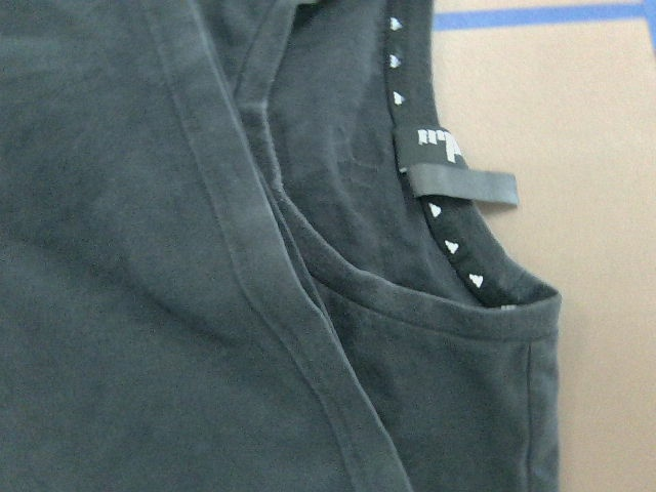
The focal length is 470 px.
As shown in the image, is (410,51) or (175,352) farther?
(410,51)

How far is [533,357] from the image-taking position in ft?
0.683

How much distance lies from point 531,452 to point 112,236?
20.2 centimetres

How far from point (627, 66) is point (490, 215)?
11.5cm

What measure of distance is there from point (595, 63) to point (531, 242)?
105 millimetres

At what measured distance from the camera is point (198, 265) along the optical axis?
20.3 centimetres

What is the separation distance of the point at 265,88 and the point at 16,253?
0.432ft

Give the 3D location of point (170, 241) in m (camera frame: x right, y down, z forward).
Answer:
(-0.068, -0.001, 0.204)

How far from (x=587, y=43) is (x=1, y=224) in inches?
11.67

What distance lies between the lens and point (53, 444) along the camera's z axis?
0.619 ft

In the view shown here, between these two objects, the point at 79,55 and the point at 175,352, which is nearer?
the point at 175,352

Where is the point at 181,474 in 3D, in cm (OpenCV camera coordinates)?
(-5.9, 9.2, 19.0)

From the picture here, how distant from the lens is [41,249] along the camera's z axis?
0.666ft

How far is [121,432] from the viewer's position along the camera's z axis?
191 millimetres

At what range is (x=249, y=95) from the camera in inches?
8.83

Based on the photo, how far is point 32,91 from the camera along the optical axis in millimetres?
216

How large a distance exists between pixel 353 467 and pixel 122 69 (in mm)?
205

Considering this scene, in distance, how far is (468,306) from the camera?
0.685 ft

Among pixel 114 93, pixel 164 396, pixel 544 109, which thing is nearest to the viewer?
pixel 164 396

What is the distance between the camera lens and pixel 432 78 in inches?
9.23

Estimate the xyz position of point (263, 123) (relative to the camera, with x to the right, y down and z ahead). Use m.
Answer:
(-0.031, -0.057, 0.222)

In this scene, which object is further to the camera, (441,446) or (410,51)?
(410,51)

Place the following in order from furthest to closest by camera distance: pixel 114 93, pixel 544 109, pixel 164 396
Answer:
1. pixel 544 109
2. pixel 114 93
3. pixel 164 396
